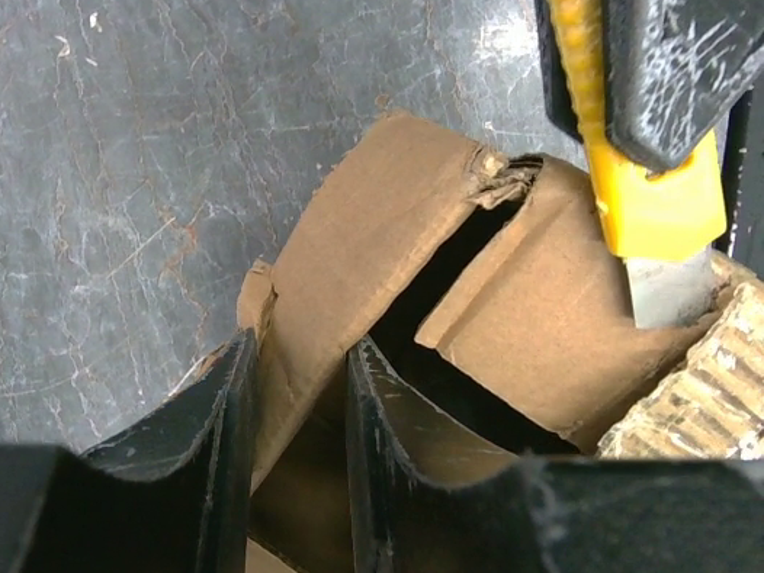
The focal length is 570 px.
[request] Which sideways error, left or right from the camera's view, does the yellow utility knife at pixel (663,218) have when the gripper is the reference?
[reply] right
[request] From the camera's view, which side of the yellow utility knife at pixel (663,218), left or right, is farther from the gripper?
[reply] right
